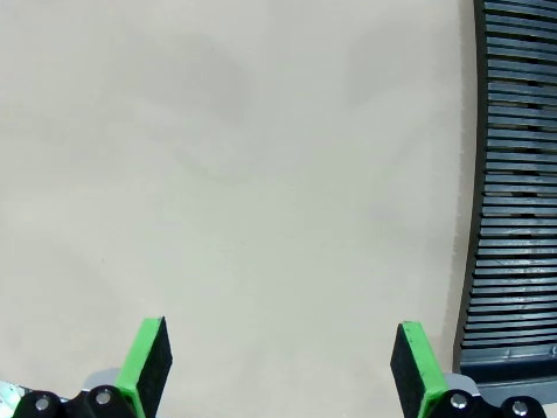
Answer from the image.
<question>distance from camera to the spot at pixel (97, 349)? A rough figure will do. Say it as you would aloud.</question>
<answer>three hundred eighty-three millimetres</answer>
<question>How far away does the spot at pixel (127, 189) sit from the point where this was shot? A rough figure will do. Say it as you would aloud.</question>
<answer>three hundred twenty-nine millimetres</answer>
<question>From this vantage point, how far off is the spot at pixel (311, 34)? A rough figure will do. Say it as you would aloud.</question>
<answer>two hundred seventy-nine millimetres</answer>
